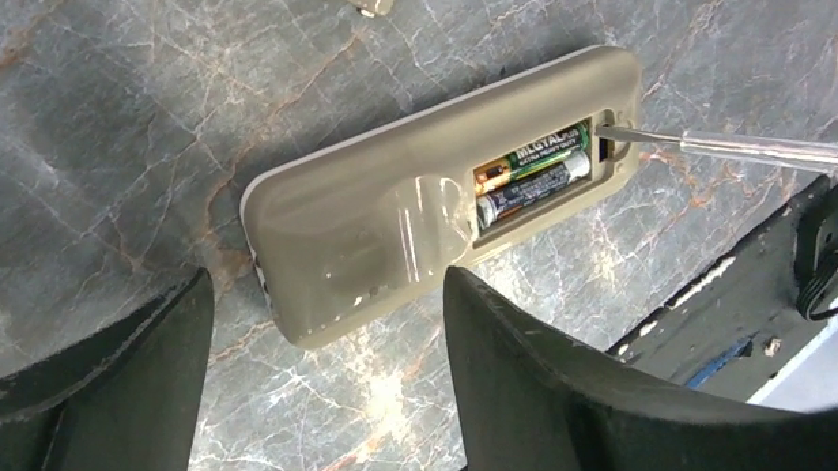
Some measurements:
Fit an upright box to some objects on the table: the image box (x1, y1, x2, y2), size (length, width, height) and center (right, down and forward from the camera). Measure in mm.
1. beige battery cover: [241, 46, 641, 348]; [123, 45, 24]; [10, -16, 168] mm

